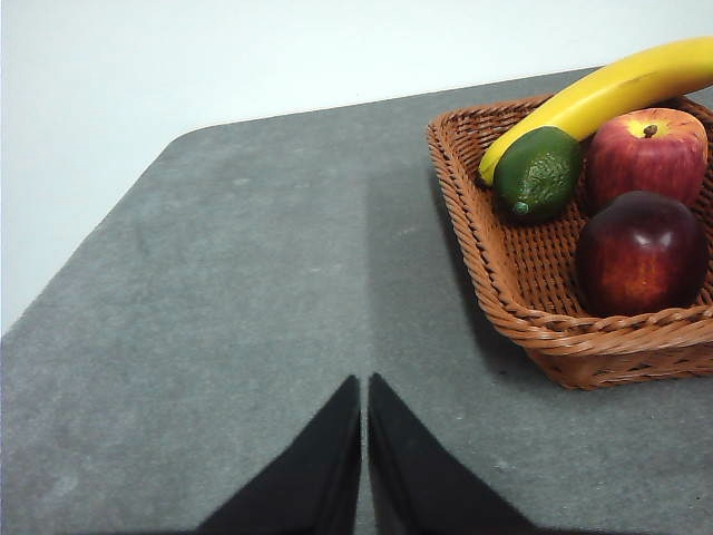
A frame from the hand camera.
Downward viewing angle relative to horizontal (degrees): 34
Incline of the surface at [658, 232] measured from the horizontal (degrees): 35
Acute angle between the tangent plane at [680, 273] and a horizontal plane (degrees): 74
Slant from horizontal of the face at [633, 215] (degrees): 20
